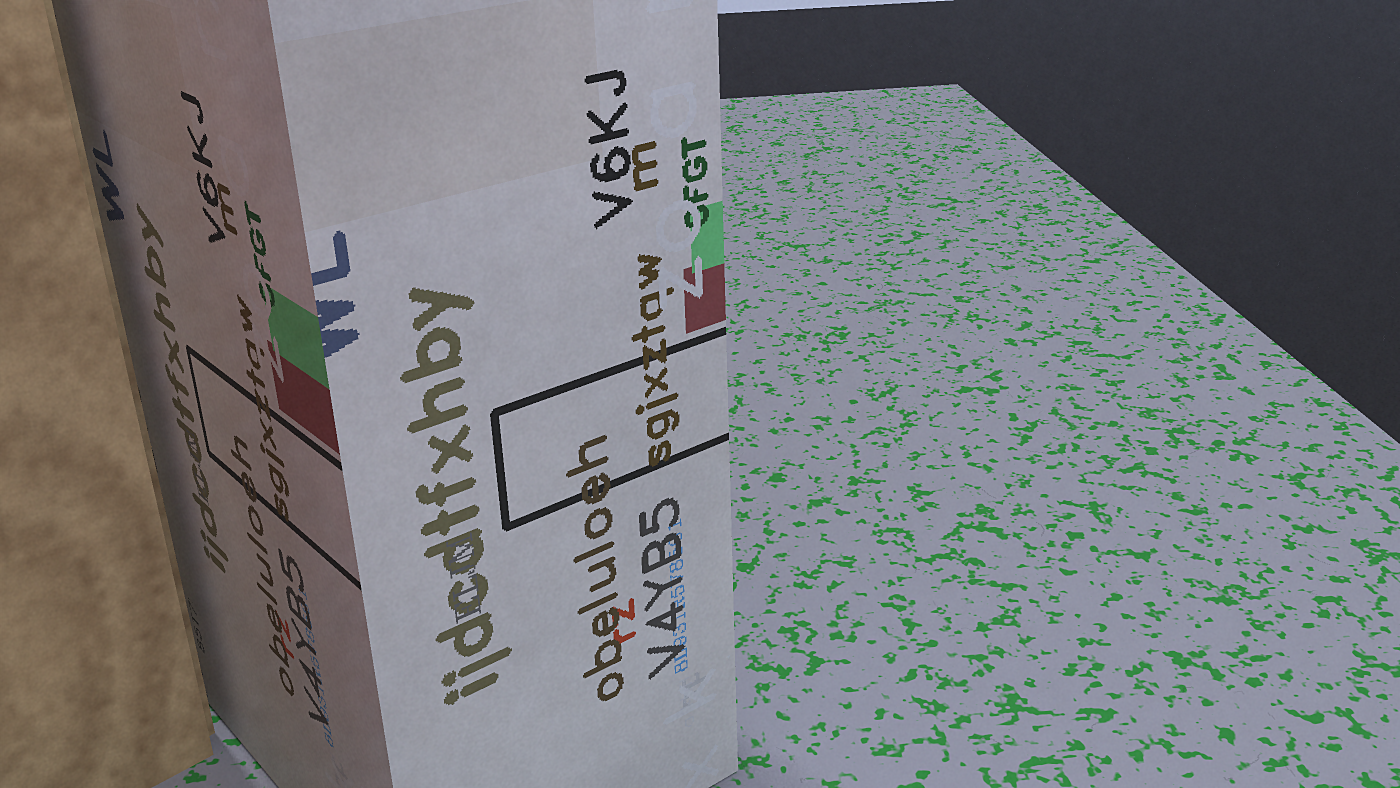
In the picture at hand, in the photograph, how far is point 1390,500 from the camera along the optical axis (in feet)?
1.138

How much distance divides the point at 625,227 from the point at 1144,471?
0.670ft

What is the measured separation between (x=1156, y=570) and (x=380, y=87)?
218mm

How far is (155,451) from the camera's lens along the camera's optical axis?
26.2cm

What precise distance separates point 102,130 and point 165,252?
2.5 centimetres

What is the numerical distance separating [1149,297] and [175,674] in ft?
1.078

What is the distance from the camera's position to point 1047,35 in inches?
167.68

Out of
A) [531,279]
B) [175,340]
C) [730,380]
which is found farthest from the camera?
[730,380]

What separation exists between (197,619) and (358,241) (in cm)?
12.5

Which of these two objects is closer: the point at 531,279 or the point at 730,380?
the point at 531,279

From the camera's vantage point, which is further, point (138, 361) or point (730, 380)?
point (730, 380)

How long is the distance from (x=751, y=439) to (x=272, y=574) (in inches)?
7.05

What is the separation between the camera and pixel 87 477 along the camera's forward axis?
24.1cm

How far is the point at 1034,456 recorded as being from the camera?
1.224 feet

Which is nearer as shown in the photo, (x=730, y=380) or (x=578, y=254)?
(x=578, y=254)

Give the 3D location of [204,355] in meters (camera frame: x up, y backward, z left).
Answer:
(0.006, -0.222, 0.077)

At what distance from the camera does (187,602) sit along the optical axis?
27.7 centimetres

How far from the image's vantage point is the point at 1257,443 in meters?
0.375

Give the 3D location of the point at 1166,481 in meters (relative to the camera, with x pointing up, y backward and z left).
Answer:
(-0.022, -0.359, -0.117)

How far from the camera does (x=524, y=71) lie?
18.8cm

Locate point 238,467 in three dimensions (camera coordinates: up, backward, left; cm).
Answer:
(-1.2, -22.6, 7.3)

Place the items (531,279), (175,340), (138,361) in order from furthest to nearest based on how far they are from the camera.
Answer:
(138,361)
(175,340)
(531,279)

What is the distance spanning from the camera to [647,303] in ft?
0.705
